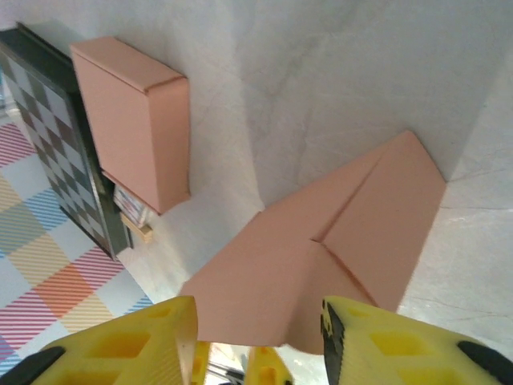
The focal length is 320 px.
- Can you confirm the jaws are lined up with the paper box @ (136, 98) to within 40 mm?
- Nope.
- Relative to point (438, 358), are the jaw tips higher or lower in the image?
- Higher.
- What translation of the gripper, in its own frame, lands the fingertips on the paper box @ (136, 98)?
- Left 96 mm, up 30 mm and forward 192 mm.
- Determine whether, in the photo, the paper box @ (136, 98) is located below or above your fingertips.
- Above.
